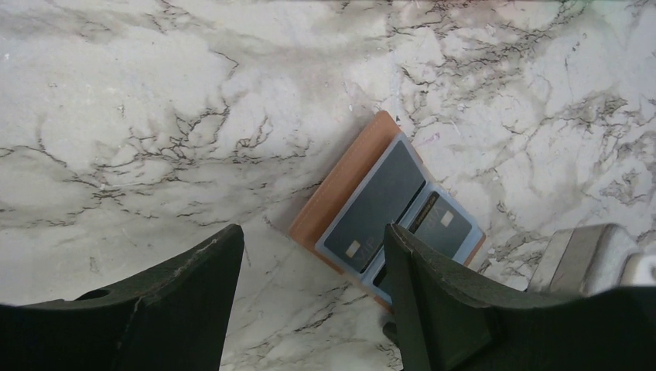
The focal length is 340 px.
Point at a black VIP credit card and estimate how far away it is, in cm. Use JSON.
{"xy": [384, 200], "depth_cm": 23.6}
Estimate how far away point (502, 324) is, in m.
0.051
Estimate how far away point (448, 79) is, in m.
0.261
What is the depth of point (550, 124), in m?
0.314
